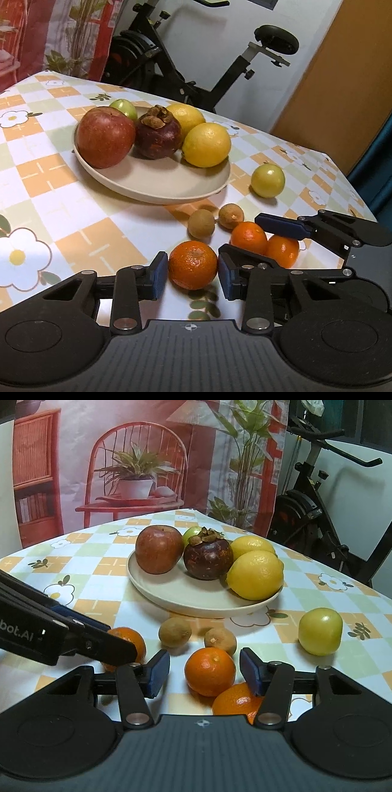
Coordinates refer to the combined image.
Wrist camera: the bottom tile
The distance between the lens and the apple at x=159, y=549 is 25.2 cm.
The camera is separated from pixel x=271, y=448 by 87.4 cm.
The estimated depth of pixel x=201, y=549 from the camera is 24.4 cm.
The picture puts pixel x=342, y=492 at a depth of 99.4 cm.
Pixel x=284, y=668 and the apple at x=159, y=549 sit about 19.8 cm from each other.
Comparing how far pixel x=289, y=452 and pixel x=240, y=481 are from the camera, the farther is pixel x=289, y=452.
